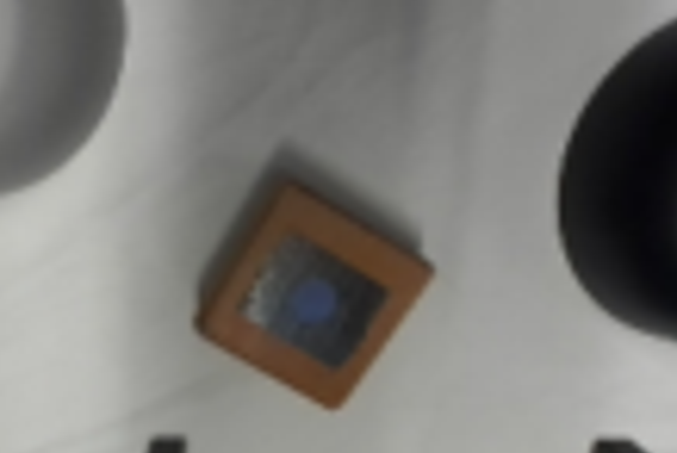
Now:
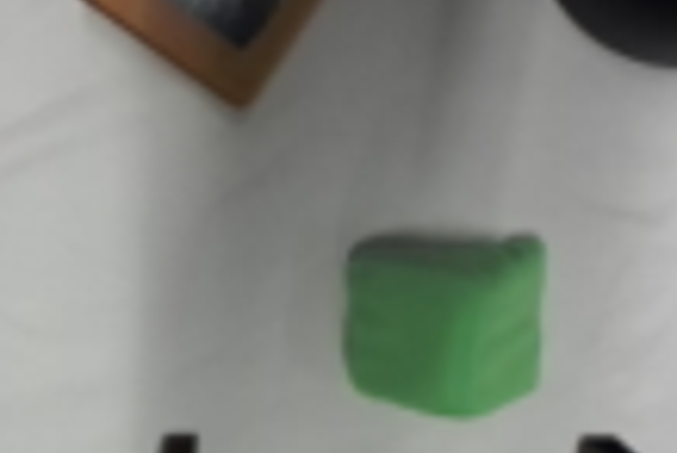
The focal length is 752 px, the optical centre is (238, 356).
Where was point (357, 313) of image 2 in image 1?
out of view
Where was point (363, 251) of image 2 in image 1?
out of view
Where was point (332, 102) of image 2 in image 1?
[405, 381]
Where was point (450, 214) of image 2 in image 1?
out of view
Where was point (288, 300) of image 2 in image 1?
out of view
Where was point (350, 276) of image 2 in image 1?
out of view
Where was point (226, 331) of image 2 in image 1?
out of view
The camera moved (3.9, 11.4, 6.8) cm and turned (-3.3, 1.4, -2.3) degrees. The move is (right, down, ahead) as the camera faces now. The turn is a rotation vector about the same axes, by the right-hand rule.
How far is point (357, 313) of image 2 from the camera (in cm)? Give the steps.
In image 1: out of view, so can't triangulate
Depth ≈ 37.7 cm
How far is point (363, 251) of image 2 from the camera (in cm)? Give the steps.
In image 1: out of view, so can't triangulate
Depth ≈ 38.0 cm
